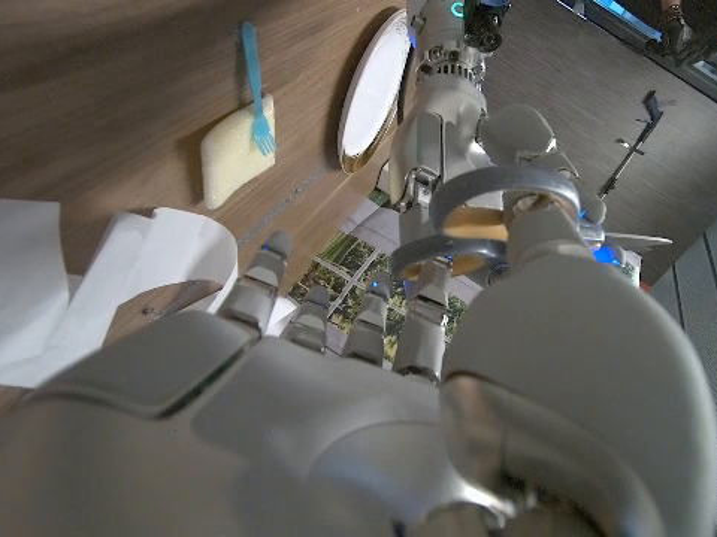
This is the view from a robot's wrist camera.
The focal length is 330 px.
Now determine: the surface at (699,340) or the surface at (341,284), which is farther from the camera?
1) the surface at (341,284) 2) the surface at (699,340)
-> 2)
What's the depth of the surface at (253,230) in this frame?
1) 0.11 metres 2) 0.50 metres 3) 0.24 metres
-> 2)
What is the true 3D distance from the surface at (341,284) to the surface at (42,224)?
1) 0.60 metres 2) 1.27 metres
-> 1)
From this vantage point, how far off is the surface at (42,224)?
1) 0.14 metres 2) 0.34 metres 3) 0.09 metres 4) 0.22 metres
-> 4)
